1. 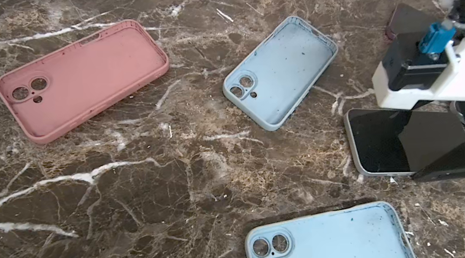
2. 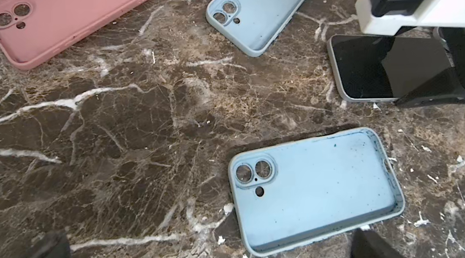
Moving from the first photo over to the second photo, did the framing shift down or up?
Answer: Down
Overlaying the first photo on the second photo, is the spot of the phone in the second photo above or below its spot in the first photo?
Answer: Above
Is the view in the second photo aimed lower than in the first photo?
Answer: Yes
